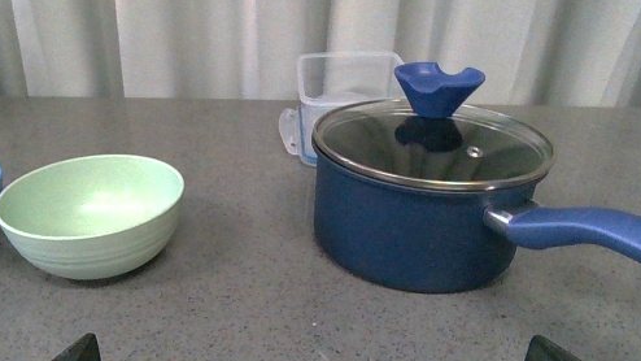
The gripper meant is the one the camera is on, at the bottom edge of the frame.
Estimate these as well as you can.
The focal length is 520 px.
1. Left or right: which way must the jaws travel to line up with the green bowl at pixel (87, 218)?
left
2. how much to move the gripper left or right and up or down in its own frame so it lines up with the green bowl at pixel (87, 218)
left: 15.0 cm and down: 13.2 cm
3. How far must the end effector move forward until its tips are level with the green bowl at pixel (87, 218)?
29.5 cm
